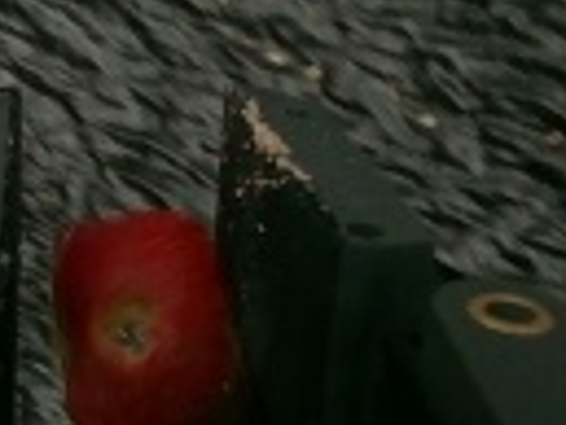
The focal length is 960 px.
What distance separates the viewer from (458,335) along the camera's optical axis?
0.239 feet

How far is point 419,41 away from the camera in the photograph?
0.413ft

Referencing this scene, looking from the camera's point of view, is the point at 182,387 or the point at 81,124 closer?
the point at 182,387

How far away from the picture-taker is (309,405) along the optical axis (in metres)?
0.087

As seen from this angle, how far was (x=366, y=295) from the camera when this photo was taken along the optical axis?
8.1cm

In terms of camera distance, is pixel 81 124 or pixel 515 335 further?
pixel 81 124

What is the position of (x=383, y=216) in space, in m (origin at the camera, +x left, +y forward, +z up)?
(-0.008, 0.083, 0.000)

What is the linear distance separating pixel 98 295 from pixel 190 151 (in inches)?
1.97

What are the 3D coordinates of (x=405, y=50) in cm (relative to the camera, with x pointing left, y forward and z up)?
(-1.5, 12.7, 2.1)

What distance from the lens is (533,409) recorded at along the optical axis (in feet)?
0.220

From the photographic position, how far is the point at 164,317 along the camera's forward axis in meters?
0.091

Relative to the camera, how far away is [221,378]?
9.4 centimetres

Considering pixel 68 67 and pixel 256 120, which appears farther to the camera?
pixel 68 67

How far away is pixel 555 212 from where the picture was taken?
0.112m

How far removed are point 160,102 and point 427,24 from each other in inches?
1.59

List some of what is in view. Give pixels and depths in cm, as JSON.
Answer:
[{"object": "plate", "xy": [484, 6], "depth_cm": 12.3}]
